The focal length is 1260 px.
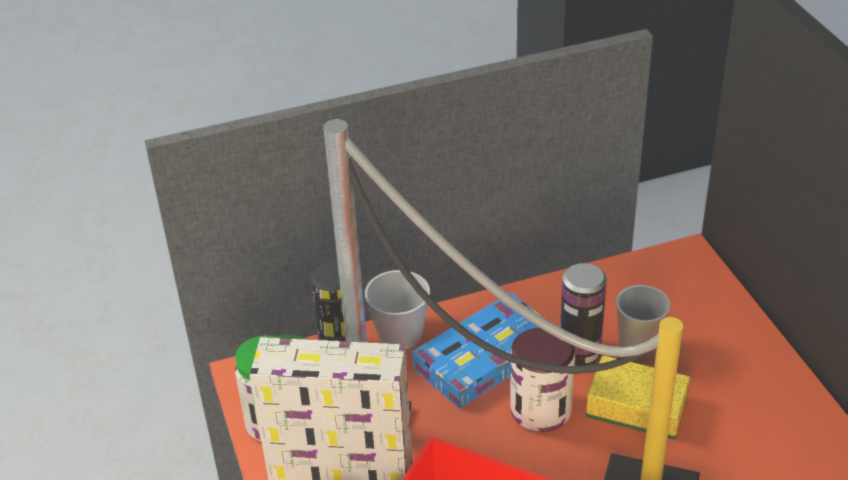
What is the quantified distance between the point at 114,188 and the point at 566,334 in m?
2.048

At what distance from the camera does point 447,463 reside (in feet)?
4.678

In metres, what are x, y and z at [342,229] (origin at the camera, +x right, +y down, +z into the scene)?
(-0.085, -0.011, 1.318)

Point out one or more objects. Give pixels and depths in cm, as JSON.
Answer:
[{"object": "can", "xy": [538, 388], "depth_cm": 146.1}]

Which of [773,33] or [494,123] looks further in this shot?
[494,123]

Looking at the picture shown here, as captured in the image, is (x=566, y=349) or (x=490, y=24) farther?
(x=490, y=24)

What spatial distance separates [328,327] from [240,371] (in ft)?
0.510

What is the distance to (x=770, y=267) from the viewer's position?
163.1 cm

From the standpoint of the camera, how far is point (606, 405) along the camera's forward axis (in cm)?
150.2

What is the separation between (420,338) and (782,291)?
468 millimetres

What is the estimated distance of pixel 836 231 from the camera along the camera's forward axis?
1.461 meters

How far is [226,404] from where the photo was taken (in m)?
1.565

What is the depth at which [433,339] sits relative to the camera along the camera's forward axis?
62.66 inches

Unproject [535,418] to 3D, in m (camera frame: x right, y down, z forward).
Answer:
(0.132, 0.211, 1.495)

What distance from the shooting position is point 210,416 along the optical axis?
77.78 inches

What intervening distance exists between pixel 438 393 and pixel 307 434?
241 mm

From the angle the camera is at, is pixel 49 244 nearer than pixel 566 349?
No

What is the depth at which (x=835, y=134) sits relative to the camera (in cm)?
141.5
